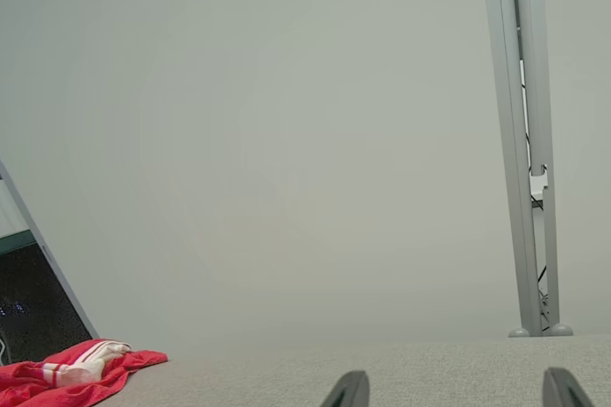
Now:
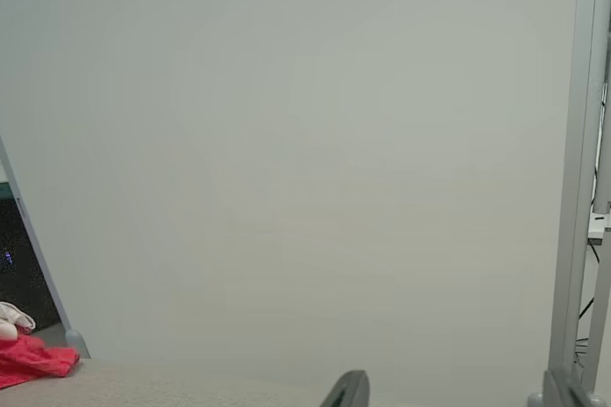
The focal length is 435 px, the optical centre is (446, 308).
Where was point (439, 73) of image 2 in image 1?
[391, 82]
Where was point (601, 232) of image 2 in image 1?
[541, 192]
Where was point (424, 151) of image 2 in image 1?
[390, 146]
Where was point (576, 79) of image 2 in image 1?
[499, 71]
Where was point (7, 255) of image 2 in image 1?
[16, 304]
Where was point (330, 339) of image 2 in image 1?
[337, 317]
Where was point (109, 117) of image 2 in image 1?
[115, 160]
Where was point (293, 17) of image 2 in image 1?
[264, 54]
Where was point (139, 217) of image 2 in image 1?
[155, 242]
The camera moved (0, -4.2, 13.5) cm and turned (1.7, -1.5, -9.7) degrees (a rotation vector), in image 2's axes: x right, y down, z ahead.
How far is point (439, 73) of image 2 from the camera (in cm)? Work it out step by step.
Match in image 1: (391, 82)
Lens distortion: small
Without the rotation = (391, 82) rotated by (-1.7, 1.5, 9.7) degrees = (440, 94)
Shift in y = 94 - 73 = 21 px
Pixels from centre = 94 - 308 = -214 px
Depth = (focal length × move down - pixels from centre × move ahead) / shift = (435 × (-4.2) - (-214) × 13.5) / 21 = (-1827 - (-2889)) / 21 = 1062 / 21 = 50.6 cm
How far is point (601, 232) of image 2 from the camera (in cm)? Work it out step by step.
Match in image 1: (541, 192)
Lens distortion: small
Without the rotation = (541, 192) rotated by (-1.7, 1.5, 9.7) degrees = (569, 224)
Shift in x = 569 - 601 = -32 px
Pixels from centre = 569 - 446 = 123 px
Depth = (focal length × move right - pixels from centre × move ahead) / shift = (435 × 0 - 123 × 13.5) / (-32) = (0 - 1660.5) / (-32) = -1660.5 / (-32) = 51.9 cm
